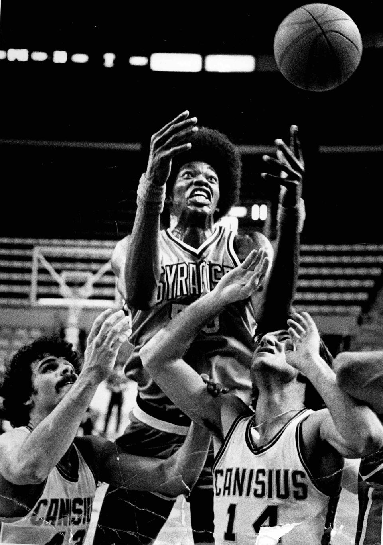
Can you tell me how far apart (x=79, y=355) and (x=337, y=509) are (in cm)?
133

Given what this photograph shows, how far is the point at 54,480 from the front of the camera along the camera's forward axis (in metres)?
3.33

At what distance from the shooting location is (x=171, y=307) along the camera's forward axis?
343 centimetres

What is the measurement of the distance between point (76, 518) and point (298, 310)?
1374 millimetres

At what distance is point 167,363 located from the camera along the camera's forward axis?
3.26 m

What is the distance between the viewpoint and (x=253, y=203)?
11.2 ft

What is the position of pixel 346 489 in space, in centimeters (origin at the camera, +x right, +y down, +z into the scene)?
(67, 94, 321)

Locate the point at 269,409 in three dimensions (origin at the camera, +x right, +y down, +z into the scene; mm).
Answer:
(332, 583, 3162)

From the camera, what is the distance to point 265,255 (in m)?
3.41

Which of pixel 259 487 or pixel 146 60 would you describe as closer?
pixel 259 487

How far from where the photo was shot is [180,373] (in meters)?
3.25

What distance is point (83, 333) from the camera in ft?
11.5

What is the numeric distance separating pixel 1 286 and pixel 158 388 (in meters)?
1.00

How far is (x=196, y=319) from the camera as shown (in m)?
3.36

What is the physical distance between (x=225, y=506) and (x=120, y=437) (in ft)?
1.89

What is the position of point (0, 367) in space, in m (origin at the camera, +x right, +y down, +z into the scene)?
(-0.92, 0.46, 3.57)

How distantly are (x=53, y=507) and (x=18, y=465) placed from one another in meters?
0.26

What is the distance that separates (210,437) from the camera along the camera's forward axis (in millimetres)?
3307

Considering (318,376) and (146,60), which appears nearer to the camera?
(318,376)

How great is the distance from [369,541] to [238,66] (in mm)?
2339
